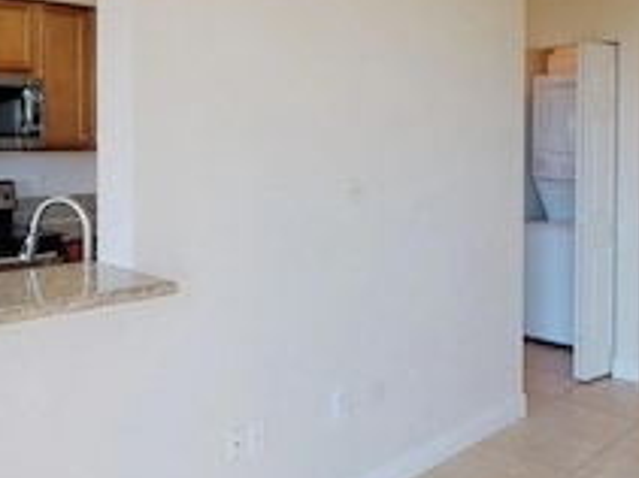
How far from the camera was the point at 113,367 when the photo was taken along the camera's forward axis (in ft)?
7.49

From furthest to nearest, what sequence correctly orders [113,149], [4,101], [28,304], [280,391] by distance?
[4,101], [280,391], [113,149], [28,304]

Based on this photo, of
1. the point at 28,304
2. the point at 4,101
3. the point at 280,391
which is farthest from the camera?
the point at 4,101

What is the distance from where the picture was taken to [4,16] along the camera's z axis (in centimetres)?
399

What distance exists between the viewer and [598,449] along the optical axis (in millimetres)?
3930

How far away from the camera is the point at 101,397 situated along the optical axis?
7.43 feet

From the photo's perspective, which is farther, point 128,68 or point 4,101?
point 4,101

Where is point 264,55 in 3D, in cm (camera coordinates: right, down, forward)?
(-19, -61, 261)

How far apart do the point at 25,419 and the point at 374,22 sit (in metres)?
1.91

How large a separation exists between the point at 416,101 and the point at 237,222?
1156mm

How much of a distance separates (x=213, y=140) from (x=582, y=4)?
321 centimetres

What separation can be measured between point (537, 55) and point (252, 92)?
12.6 ft

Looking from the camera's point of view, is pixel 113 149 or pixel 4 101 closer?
pixel 113 149

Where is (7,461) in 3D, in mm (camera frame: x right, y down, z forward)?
(-806, 563, 2056)

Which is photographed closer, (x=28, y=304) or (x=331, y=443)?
(x=28, y=304)

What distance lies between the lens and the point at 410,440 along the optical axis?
11.6 feet

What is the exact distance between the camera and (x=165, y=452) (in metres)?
2.47

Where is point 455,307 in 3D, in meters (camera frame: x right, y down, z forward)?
(0.57, 0.28, 3.75)

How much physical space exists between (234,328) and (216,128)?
25.5 inches

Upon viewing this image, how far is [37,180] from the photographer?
4583 millimetres

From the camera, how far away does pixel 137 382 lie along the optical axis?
2359 mm

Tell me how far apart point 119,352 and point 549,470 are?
2132 millimetres

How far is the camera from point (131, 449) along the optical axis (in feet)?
7.77
